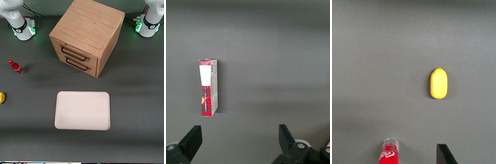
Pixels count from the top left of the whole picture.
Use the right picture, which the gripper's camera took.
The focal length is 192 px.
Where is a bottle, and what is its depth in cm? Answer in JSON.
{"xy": [388, 162], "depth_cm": 46.0}
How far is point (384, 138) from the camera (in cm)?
59.9
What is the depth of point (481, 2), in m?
0.527
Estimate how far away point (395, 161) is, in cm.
47.2
